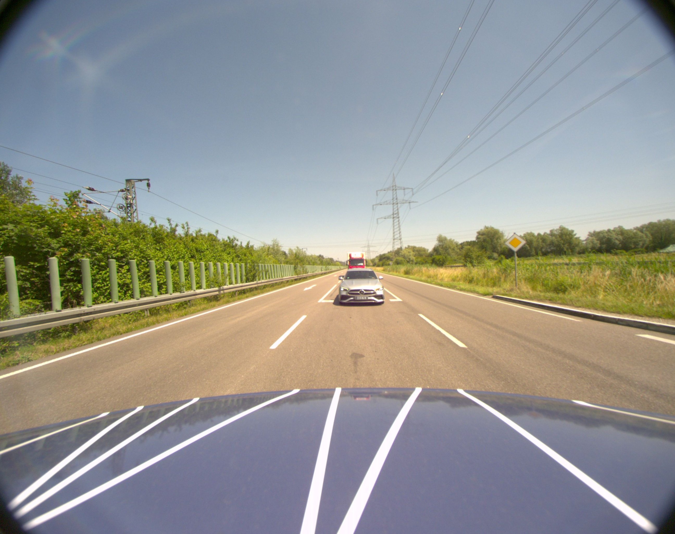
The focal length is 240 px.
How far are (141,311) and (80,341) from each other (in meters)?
1.76

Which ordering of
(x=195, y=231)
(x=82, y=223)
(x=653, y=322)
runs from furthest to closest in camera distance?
(x=195, y=231)
(x=82, y=223)
(x=653, y=322)

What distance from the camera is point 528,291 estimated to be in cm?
1150

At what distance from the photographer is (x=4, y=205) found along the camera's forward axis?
707 centimetres

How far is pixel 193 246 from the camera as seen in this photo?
14.9 meters

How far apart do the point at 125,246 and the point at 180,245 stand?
431 centimetres

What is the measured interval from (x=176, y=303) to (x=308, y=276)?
27010 millimetres

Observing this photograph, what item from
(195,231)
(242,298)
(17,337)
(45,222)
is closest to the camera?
(17,337)

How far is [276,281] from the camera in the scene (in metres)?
19.6

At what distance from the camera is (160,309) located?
783 centimetres

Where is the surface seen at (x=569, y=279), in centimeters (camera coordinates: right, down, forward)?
(1073, 47, 1104)

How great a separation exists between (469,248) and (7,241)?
3955 cm

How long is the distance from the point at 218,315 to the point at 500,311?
10142mm

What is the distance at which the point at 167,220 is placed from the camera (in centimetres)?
1326

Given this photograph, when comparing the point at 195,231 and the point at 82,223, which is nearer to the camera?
the point at 82,223

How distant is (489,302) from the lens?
33.1 ft

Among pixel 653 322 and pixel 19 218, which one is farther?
pixel 19 218

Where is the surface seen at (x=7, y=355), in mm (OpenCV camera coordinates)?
(-6078, 1564, 4353)

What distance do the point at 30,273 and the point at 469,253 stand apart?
39896mm

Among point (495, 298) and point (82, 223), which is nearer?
point (82, 223)

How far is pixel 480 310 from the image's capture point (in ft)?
27.4

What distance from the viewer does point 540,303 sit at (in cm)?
838

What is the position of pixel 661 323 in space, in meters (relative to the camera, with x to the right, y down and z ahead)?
(7.35, 1.23, 5.39)
